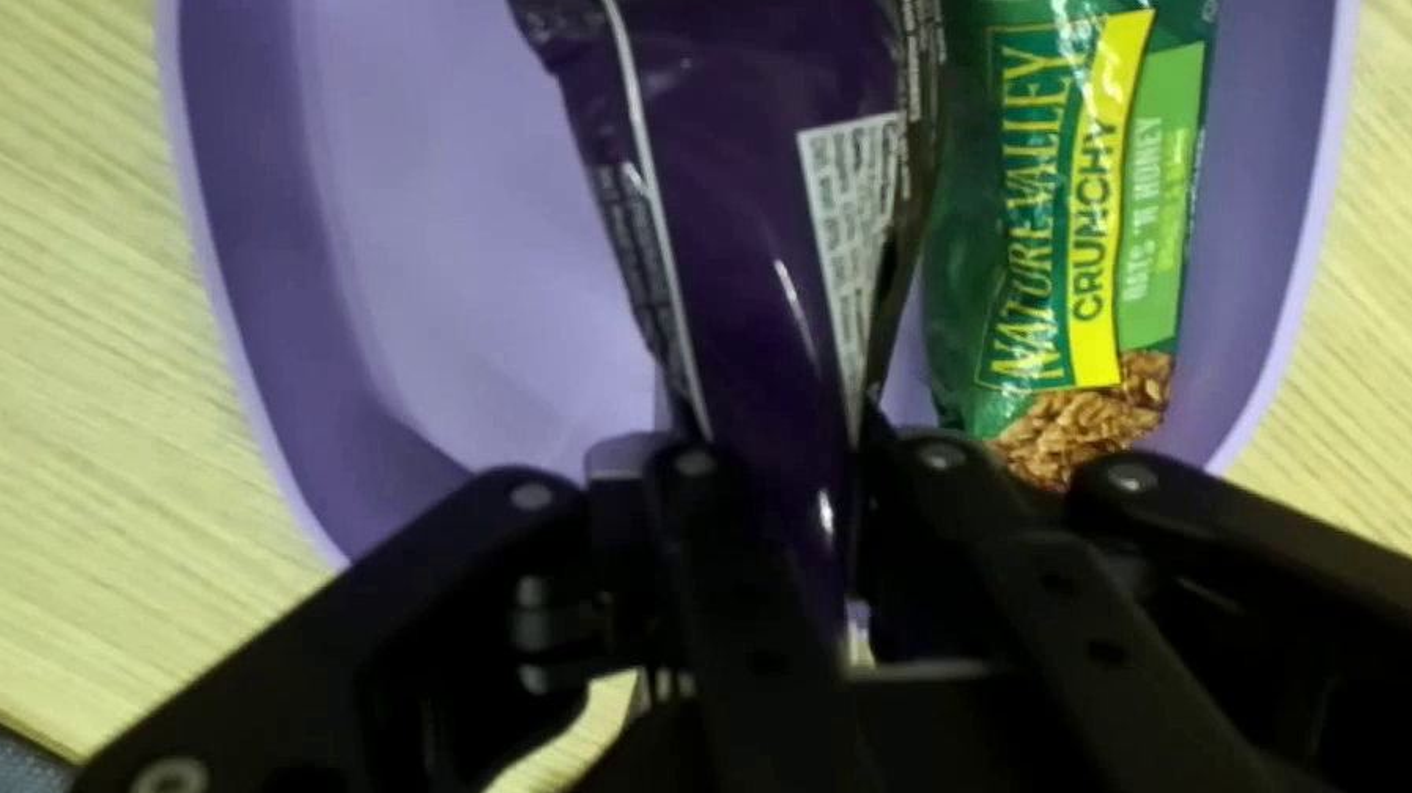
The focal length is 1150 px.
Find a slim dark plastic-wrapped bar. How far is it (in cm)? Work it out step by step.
Position in the image: (721, 63)
Edge pixels: (629, 286), (896, 178)
Apparent span = √((896 − 629)² + (286 − 178)²) = 288 px
Real span ≈ 3.3 cm
Distance = focal length × real span / apparent span = 1150 × 3.3 / 288 = 13.2 cm
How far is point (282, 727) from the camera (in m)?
0.09
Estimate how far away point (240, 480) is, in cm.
24.2
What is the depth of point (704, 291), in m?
0.13
